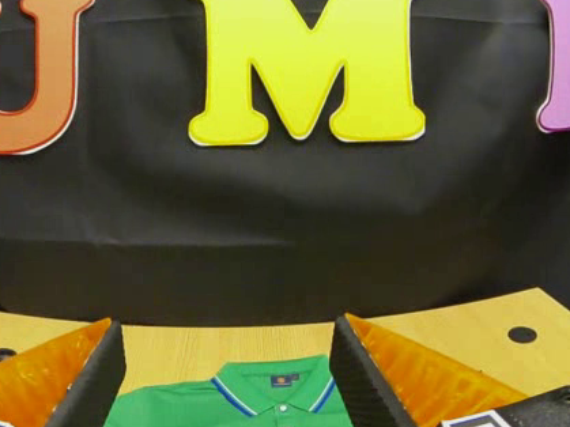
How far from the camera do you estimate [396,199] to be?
66.5 centimetres

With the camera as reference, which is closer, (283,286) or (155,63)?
(155,63)

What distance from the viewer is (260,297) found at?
70.7 centimetres

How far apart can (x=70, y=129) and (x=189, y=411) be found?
482 millimetres

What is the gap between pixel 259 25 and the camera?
561 mm

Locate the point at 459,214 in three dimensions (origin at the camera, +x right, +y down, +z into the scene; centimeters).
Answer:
(29.3, 0.9, 69.4)

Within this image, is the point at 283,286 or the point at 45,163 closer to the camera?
the point at 45,163

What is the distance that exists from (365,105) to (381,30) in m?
0.132

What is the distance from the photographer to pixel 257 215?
648mm

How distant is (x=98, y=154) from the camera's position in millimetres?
595

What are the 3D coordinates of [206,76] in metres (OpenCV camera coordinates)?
(-0.110, -0.219, 0.580)

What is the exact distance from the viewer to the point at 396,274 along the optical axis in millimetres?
723

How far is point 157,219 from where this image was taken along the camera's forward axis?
0.636m

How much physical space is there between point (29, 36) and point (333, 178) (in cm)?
53.6

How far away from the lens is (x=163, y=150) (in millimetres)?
600

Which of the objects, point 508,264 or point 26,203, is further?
point 508,264

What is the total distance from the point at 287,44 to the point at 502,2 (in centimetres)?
39.2

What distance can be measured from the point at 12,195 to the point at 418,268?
2.241ft

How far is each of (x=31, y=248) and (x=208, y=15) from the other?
503 mm

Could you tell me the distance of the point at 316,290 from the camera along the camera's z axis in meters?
0.714

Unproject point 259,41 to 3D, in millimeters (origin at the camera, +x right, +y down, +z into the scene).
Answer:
(-33, -274, 567)
